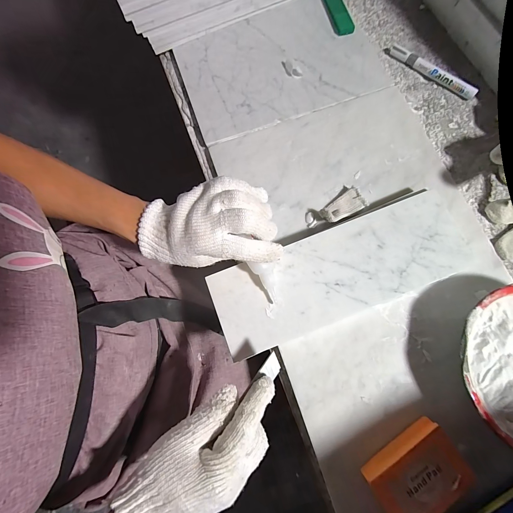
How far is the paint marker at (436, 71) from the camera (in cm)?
41.5
